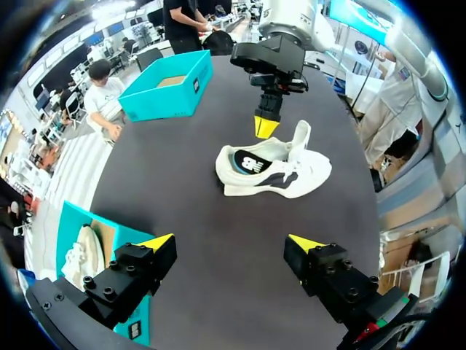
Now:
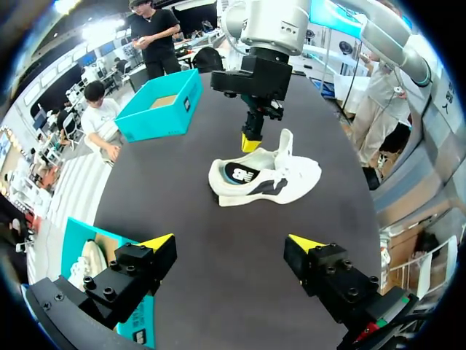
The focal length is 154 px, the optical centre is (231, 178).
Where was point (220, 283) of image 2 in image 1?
[220, 276]
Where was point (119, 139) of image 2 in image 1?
[121, 119]
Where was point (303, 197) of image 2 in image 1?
[311, 193]
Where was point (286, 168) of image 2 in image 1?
[298, 161]
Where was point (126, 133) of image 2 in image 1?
[129, 113]
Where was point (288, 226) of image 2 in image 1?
[293, 222]
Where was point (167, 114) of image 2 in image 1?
[174, 94]
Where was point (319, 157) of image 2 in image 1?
[330, 154]
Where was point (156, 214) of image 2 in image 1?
[156, 199]
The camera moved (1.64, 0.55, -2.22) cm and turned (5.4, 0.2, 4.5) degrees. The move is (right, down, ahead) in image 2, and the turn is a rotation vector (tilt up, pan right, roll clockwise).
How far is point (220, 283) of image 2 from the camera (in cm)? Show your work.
In image 1: (220, 276)
Lens distortion: too large to triangulate
Depth by eye ≈ 29.2 cm
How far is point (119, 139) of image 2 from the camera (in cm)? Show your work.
In image 1: (121, 119)
Lens distortion: too large to triangulate
Depth by eye ≈ 116.3 cm
